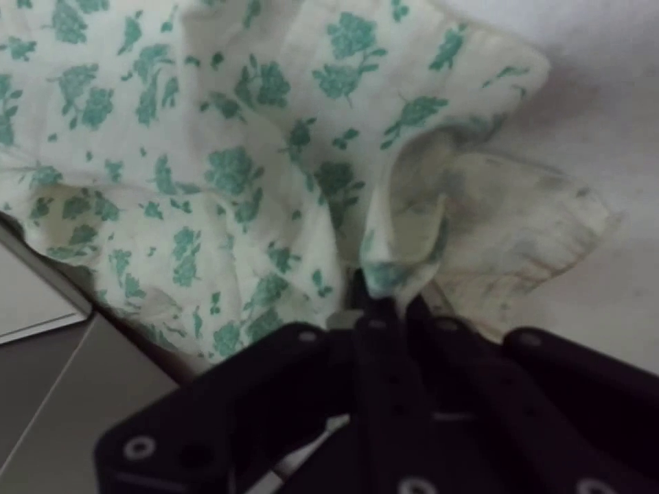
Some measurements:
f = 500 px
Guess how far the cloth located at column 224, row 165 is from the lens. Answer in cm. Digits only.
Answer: 15.7
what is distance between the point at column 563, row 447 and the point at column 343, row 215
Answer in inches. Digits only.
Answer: 4.1
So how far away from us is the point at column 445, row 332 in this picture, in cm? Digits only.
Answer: 12.8
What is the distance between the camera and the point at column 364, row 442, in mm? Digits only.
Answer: 83
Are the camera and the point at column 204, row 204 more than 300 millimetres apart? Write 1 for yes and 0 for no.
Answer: 0
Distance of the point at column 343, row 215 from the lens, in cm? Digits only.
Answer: 16.9
